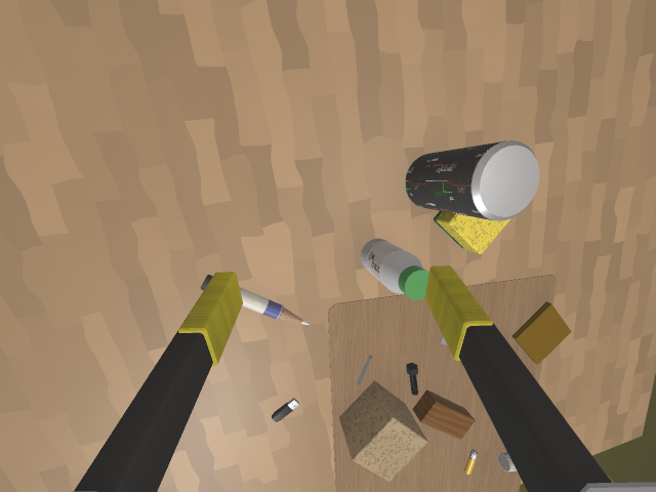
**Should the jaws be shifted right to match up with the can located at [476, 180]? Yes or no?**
yes

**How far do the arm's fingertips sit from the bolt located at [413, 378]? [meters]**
About 0.350 m.

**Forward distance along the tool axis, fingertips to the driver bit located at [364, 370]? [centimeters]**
About 15.7 cm along the axis.

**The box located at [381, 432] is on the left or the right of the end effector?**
Right for the box located at [381, 432].

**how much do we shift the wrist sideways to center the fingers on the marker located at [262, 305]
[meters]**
0.078 m to the left, more or less.

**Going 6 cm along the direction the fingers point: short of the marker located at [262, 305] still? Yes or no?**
yes

